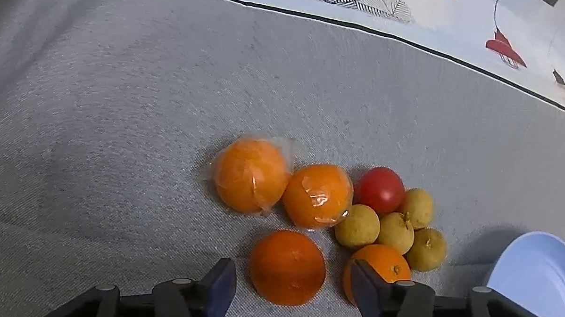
Question: i wonder if the bare round orange is wider than 2 inches
Yes or no?
Answer: no

Question: Tell me how far into the scene the grey woven cloth sits, measured from the camera. (in inches)
Answer: 6.9 inches

Question: From where this photo was taken, how far away is the bare round orange, in inches?
Answer: 6.4 inches

